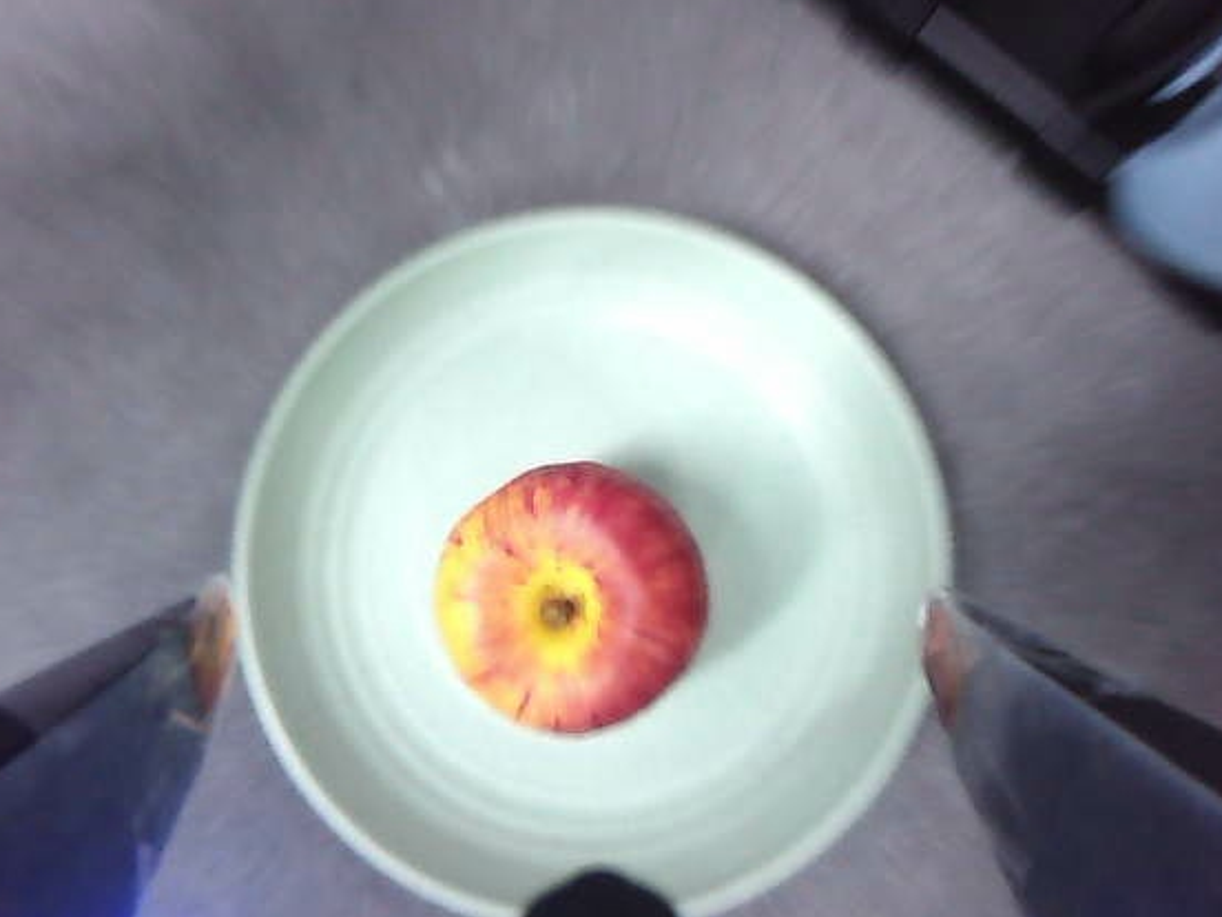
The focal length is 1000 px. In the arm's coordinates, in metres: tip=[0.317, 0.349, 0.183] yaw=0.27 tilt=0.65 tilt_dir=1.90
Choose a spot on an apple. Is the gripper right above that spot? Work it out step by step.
Apple: at (574, 594)
Spot straight below the gripper: (600, 653)
Gap right in the image ≈ -0.007 m
Gap up in the image ≈ 0.013 m
Image right, in the arm's axes = (cos(yaw), sin(yaw)) = (cos(0.27), sin(0.27)) = (0.964, 0.267)
Image up, in the arm's axes = (-sin(yaw), cos(yaw)) = (-0.267, 0.964)
Move = gap right × image right + gap up × image up = -0.007 × (0.964, 0.267) + 0.013 × (-0.267, 0.964) = (-0.010, 0.011) m
New position = tip + move = (0.317, 0.349) + (-0.010, 0.011) = (0.307, 0.360) m
Length of the move = √((-0.010)² + 0.011²) = 0.015 m
Lined up (within 0.02 m)? 0.015 < 0.02, so yes
